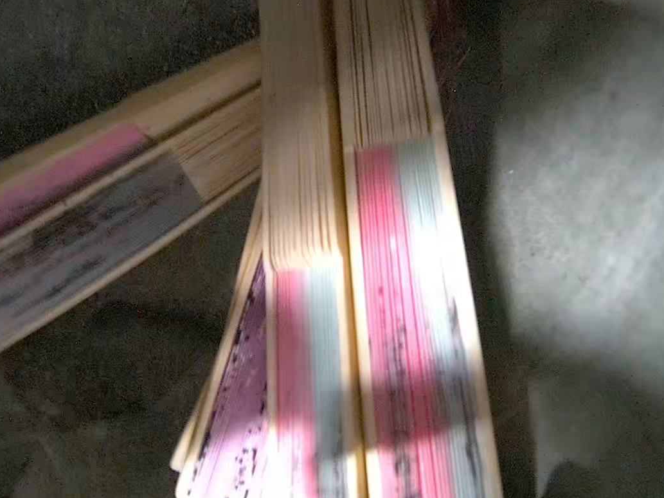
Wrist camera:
Along the viewing direction, how far away is the surface at x=350, y=272, in meters? Reply in plain English.
0.10 meters.
Please compute the straight-line distance between the surface at x=347, y=11 and the surface at x=338, y=305. Report lengths in meters. Reply in plain English.
~0.07 meters
What's the 3D distance the surface at x=433, y=220 to the surface at x=412, y=266, in meters? Reply in plain English.
Best guess: 0.01 meters.
distance from camera to the surface at x=347, y=11, in meters? Reply in plain English.
Around 0.12 meters.
What's the camera's distance to the surface at x=314, y=98, in meters? Reply in plain English.
Approximately 0.11 meters.
From this vantage point, how far off is the surface at x=412, y=266, in meters? Reply in plain English.
Roughly 0.09 meters from the viewpoint.
Guess how far the surface at x=433, y=220 is from the lens. Report lengths in meters. Reply in plain English.
That's 0.09 meters.
